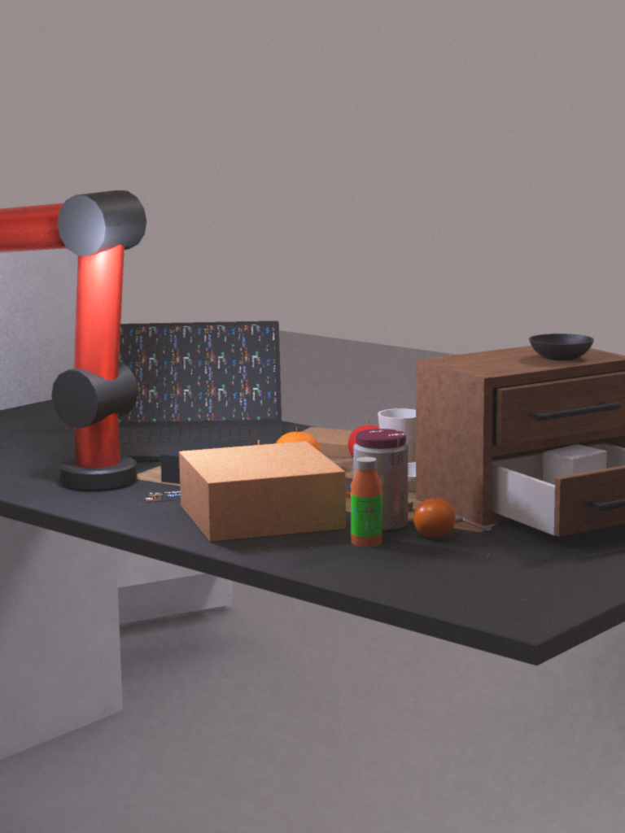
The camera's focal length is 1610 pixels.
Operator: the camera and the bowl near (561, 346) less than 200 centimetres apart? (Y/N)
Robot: N.
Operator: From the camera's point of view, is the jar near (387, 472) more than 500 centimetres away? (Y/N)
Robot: N.
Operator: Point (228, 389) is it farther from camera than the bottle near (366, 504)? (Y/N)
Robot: Y.
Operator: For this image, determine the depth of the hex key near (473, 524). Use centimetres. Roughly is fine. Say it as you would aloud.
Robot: Two hundred fifty-one centimetres.
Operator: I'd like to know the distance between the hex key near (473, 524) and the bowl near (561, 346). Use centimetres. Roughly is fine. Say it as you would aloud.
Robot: Thirty-two centimetres.
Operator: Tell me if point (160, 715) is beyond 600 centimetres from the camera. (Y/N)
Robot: N.
